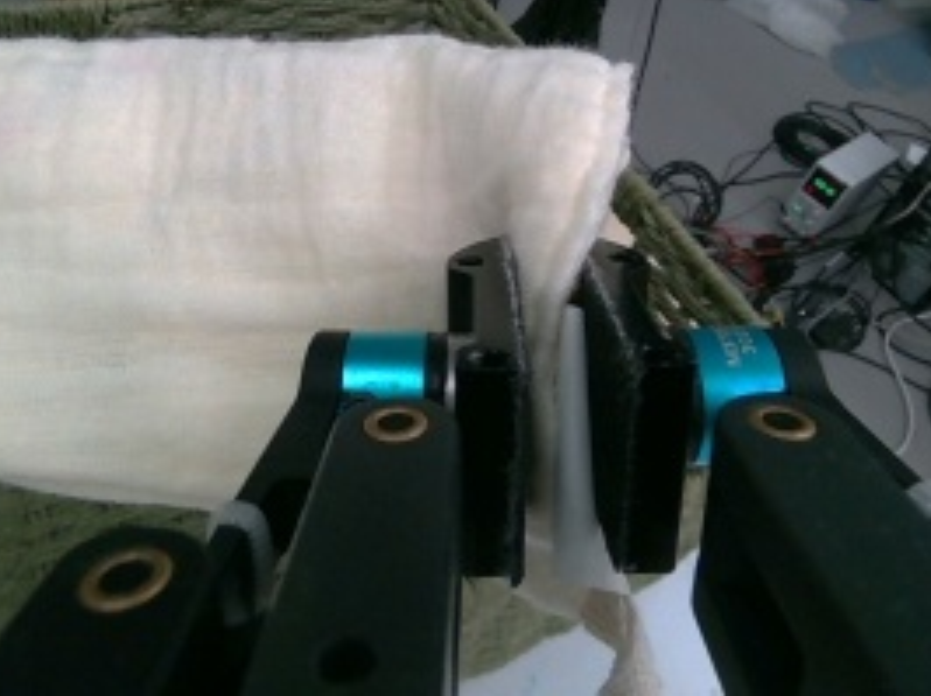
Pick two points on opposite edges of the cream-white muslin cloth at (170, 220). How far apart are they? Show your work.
True size ≈ 9.0 cm
Opposite edges: (164, 501), (175, 39)
Size in pixels = √((175 - 164)² + (501 - 39)²) = 462 px
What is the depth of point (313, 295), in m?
0.14
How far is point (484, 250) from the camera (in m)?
0.10
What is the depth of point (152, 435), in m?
0.14
